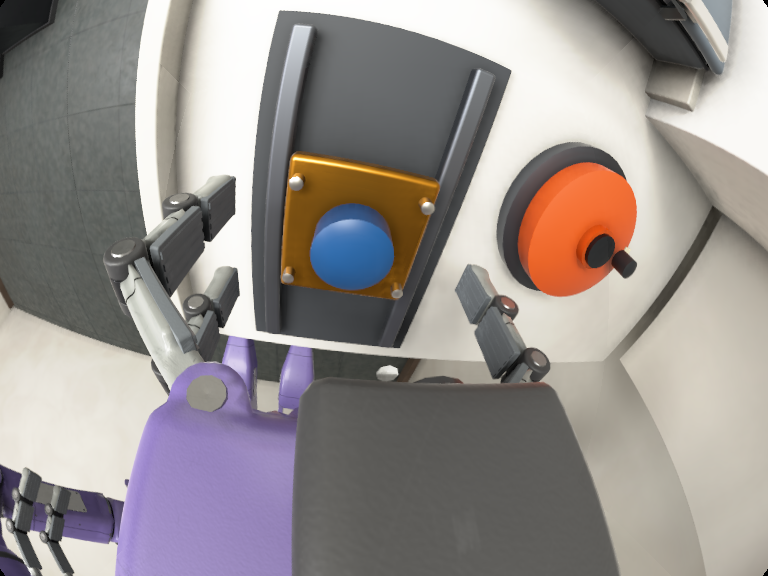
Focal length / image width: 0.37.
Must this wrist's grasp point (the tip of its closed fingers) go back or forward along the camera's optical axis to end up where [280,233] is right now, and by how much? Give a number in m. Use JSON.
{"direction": "forward", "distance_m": 0.038}

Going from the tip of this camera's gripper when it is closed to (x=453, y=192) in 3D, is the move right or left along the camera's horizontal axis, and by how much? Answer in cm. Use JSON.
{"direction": "right", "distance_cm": 6.4}

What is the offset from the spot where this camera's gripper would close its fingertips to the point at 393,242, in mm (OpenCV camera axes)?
(23, -13, 30)

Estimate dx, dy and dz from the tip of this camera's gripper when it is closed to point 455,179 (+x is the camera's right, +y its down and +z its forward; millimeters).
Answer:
(64, -56, 23)

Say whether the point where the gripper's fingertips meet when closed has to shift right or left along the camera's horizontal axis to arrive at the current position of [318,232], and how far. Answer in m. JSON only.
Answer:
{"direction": "left", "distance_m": 0.019}

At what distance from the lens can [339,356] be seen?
1756 mm

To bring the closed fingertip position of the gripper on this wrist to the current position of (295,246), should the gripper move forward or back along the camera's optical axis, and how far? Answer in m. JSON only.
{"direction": "forward", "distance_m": 0.026}

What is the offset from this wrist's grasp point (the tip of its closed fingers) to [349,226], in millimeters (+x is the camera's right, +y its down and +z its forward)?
(-1, -16, -6)

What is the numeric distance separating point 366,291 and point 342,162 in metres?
0.09

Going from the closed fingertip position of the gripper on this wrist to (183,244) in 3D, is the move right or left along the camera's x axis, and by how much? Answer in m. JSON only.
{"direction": "left", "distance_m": 0.051}

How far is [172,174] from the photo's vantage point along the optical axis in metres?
0.16

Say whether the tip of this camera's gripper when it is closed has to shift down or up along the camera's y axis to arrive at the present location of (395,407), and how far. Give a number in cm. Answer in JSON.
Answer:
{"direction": "down", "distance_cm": 2.7}

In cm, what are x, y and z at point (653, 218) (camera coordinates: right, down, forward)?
(30.5, -7.9, 21.6)

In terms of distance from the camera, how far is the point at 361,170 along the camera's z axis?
0.15 metres

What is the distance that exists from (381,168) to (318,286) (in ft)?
0.31

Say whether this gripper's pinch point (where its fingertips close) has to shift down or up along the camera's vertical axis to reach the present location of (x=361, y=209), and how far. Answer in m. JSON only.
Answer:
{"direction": "up", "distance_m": 0.029}

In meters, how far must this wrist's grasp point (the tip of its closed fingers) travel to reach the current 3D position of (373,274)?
0.02

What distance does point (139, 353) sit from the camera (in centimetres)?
165.0

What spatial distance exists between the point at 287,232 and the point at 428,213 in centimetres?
8.7

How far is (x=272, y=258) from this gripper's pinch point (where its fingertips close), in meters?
0.08
